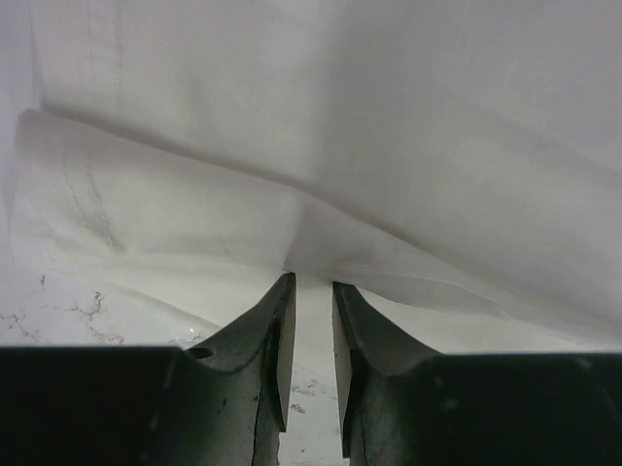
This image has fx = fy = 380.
Need the camera-distance difference: the spot at (212, 33) minus the spot at (242, 373).
A) 3 cm B) 5 cm C) 1 cm
B

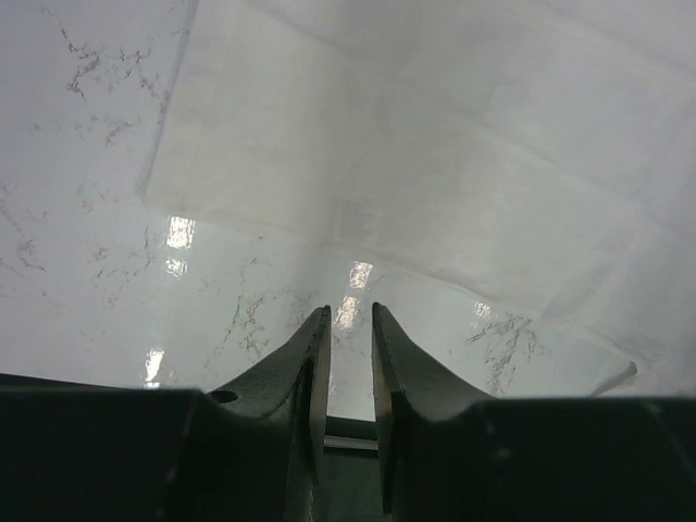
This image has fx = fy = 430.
Need the camera-distance difference: the spot at (658, 389) minus the spot at (468, 392).
A) 15 cm B) 70 cm C) 32 cm
C

